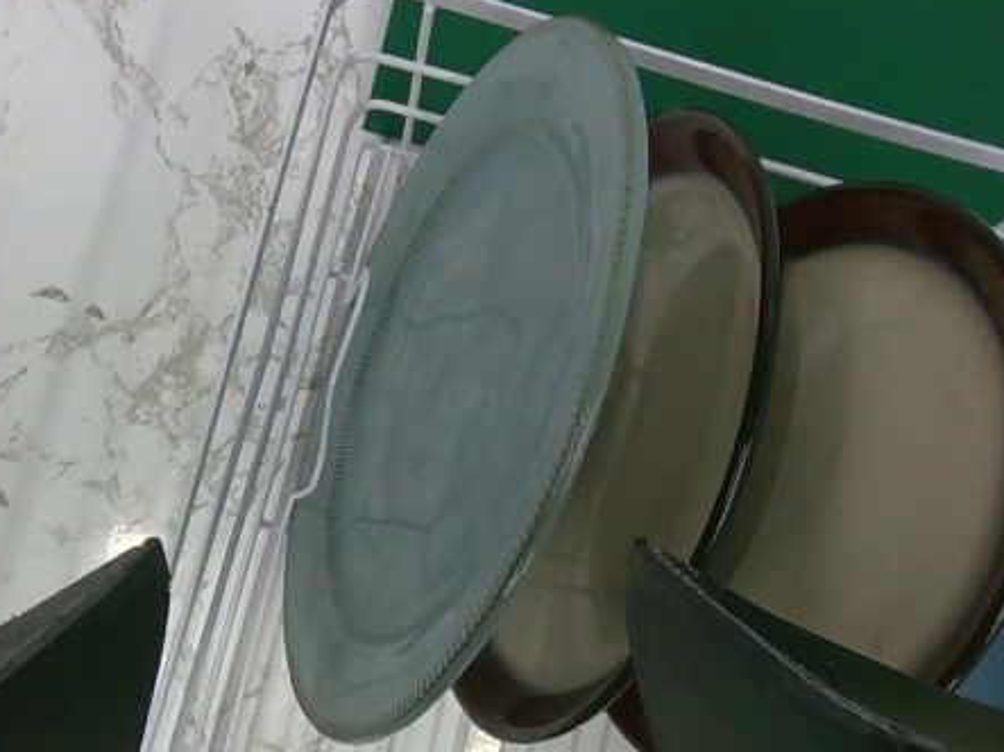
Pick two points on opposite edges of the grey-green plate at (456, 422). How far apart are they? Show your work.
True span ≈ 19.5 cm
Opposite edges: (351, 738), (584, 23)
Apparent span = √((584 − 351)² + (738 − 23)²) = 752 px
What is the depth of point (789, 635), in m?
0.100
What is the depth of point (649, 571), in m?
0.133
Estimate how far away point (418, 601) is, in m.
0.238
